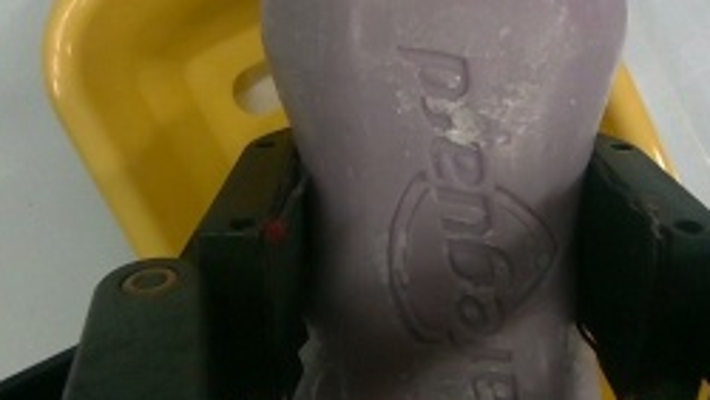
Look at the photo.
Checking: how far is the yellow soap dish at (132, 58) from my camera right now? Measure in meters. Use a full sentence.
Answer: The depth of the yellow soap dish at (132, 58) is 0.118 m.
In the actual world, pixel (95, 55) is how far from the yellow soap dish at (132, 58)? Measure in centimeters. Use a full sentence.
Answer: Measured point to point, pixel (95, 55) and the yellow soap dish at (132, 58) are 1.0 cm apart.
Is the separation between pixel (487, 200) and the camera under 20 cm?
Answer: yep
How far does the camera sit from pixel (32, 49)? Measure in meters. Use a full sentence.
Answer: The z-distance from the camera to pixel (32, 49) is 0.139 m.
